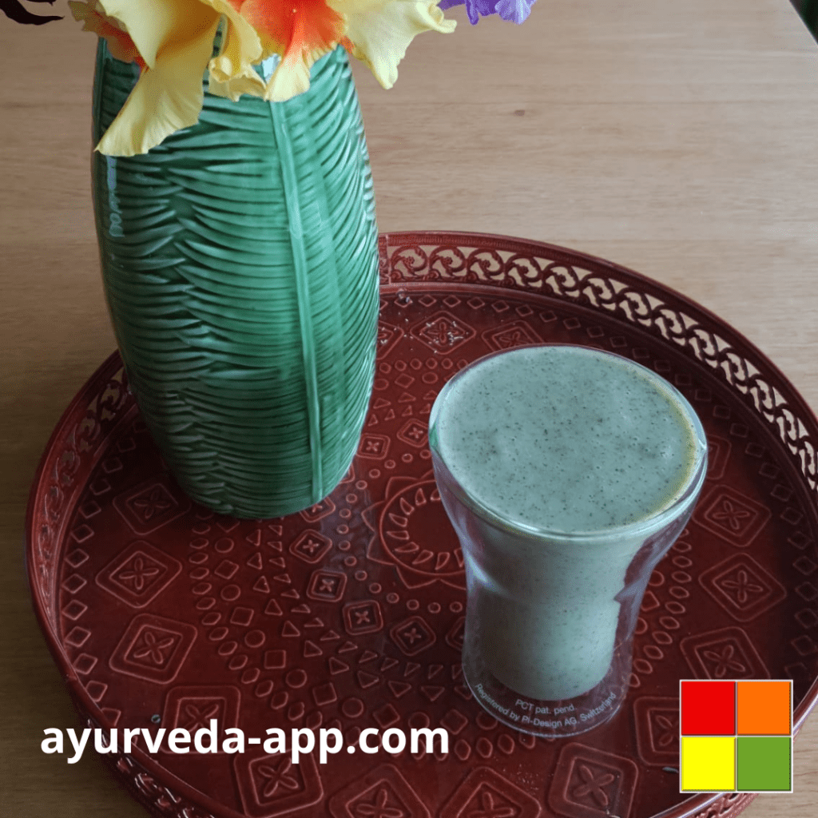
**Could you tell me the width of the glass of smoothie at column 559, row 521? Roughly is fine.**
8 centimetres

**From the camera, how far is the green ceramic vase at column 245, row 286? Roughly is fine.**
54 centimetres, roughly.

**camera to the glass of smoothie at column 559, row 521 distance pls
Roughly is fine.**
Roughly 48 centimetres.

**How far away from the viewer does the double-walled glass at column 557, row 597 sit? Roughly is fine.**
I'd estimate 51 centimetres.

